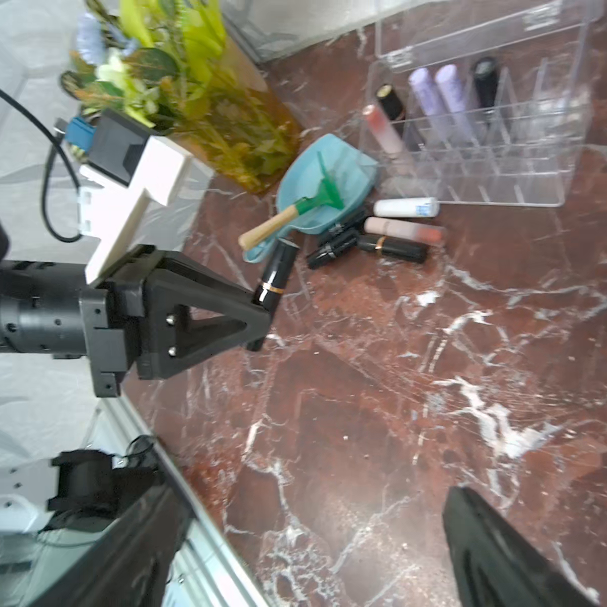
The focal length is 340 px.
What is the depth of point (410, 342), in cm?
34.2
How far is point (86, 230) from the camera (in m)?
0.21
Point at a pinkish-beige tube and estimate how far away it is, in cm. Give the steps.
Pixel: (419, 232)
Edge pixels: (364, 224), (444, 237)
Apparent span = sqrt((444 - 364)**2 + (237 - 224)**2) = 81 px
Physical span ~ 9.2 cm
Distance from the camera = focal length * physical span / apparent span = 340 * 9.2 / 81 = 38.6 cm
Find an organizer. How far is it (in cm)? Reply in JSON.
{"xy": [503, 153], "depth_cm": 33.3}
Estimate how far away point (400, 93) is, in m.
0.36
